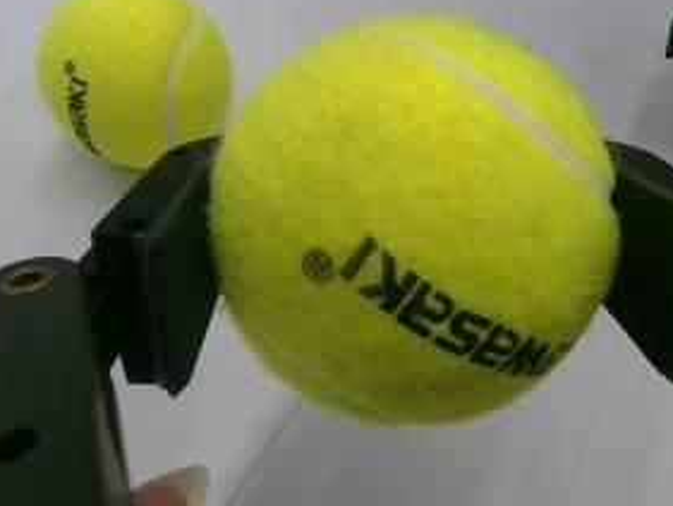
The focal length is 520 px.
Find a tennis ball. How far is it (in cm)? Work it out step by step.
Pixel: (135, 63)
Edge pixels: (50, 109), (215, 27)
Size in the image = √((215 − 50)² + (109 − 27)²) = 184 px
True size ≈ 6.2 cm
Distance = focal length × true size ÷ size in the image = 520 × 6.2 ÷ 184 = 17.5 cm
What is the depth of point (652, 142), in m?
0.293
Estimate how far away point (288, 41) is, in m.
0.269
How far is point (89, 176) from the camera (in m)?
0.201
